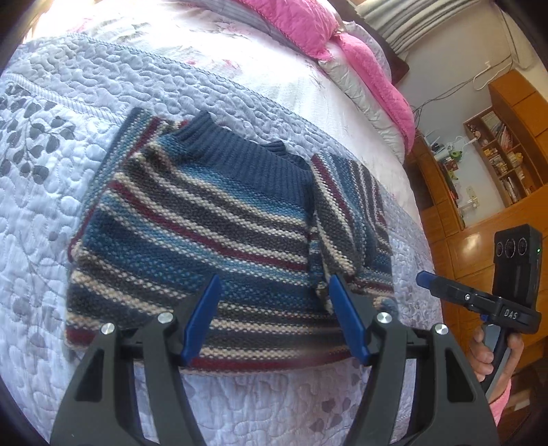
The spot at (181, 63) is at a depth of 24.4 cm.
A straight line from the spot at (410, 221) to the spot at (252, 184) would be 65.9 cm long.
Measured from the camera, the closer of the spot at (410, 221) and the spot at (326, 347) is the spot at (326, 347).
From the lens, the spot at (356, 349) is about 7.0 cm away.
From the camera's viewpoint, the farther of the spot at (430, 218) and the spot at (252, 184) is the spot at (430, 218).
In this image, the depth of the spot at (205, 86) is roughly 26.2 cm.
